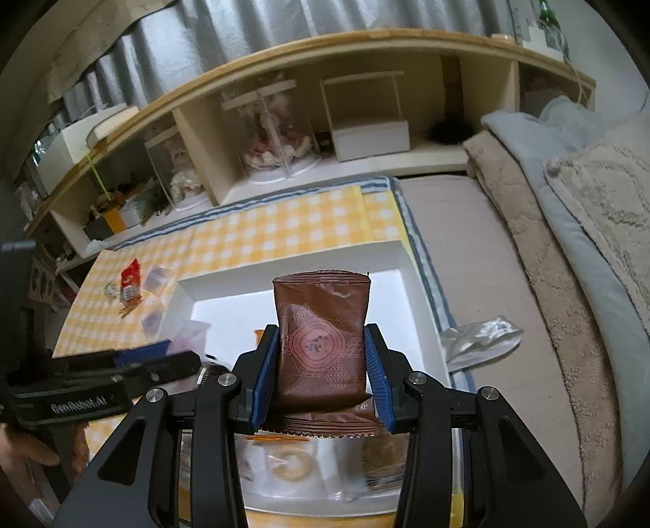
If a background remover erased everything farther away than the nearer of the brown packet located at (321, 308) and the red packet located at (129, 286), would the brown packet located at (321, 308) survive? yes
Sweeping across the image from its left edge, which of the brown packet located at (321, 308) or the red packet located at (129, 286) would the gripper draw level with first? the red packet
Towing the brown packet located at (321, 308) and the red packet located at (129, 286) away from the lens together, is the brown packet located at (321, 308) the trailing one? yes
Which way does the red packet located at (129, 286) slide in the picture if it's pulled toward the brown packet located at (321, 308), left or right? right
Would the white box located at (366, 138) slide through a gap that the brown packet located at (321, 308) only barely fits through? no
